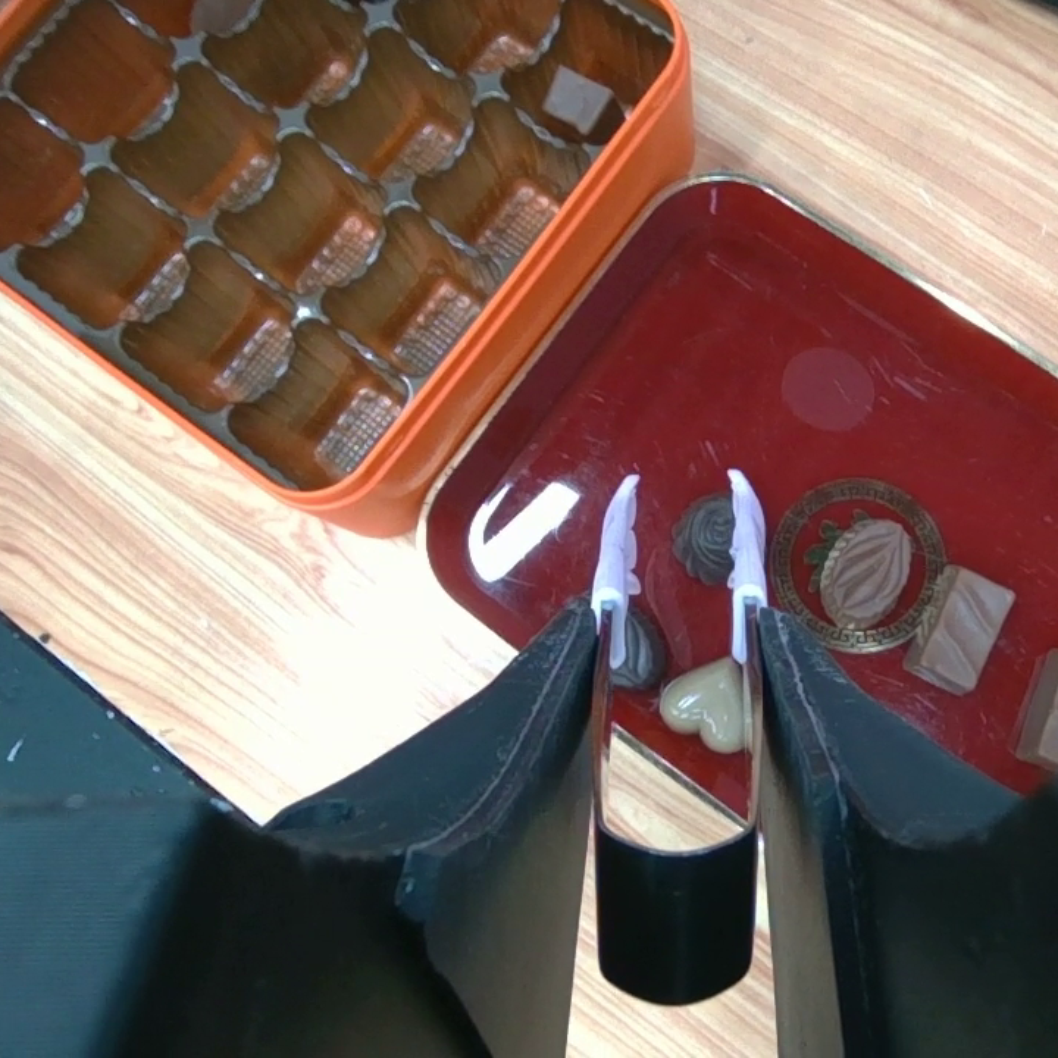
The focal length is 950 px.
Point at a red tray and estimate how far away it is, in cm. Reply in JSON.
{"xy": [753, 354], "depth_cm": 31.3}
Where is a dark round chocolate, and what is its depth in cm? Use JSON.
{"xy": [701, 534], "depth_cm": 29.9}
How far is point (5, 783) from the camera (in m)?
0.302
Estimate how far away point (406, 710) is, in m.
0.302
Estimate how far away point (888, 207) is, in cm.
32.1
